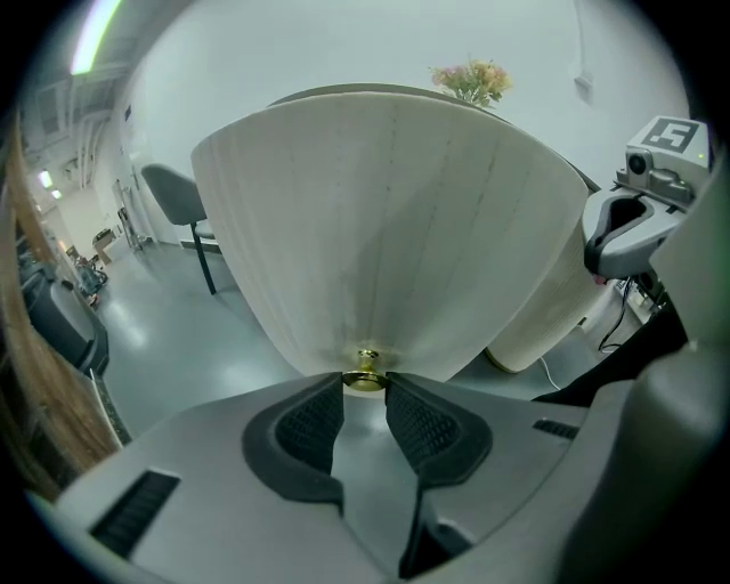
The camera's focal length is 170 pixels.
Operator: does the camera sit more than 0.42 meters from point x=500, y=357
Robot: Yes.
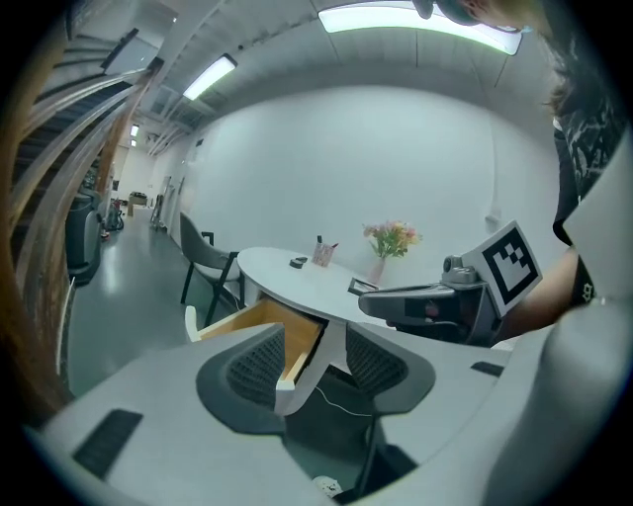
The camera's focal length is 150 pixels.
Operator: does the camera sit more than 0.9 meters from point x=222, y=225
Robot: Yes.
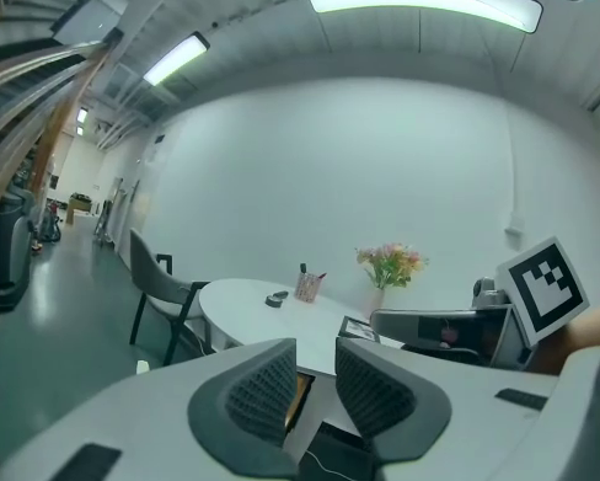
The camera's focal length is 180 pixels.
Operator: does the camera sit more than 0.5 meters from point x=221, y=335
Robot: No.
